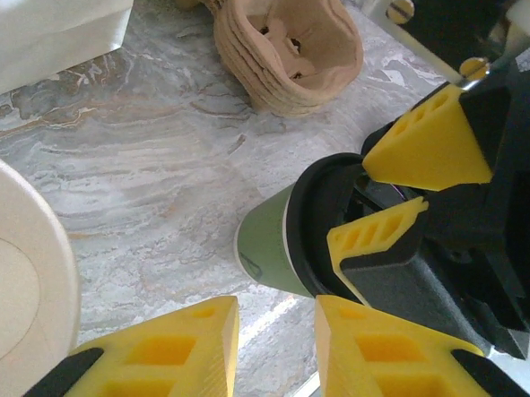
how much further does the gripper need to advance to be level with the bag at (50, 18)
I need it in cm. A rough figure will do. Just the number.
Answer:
13
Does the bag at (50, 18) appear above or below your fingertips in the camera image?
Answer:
Above
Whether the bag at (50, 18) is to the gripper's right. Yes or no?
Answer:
No
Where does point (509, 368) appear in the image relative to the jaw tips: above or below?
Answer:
Below
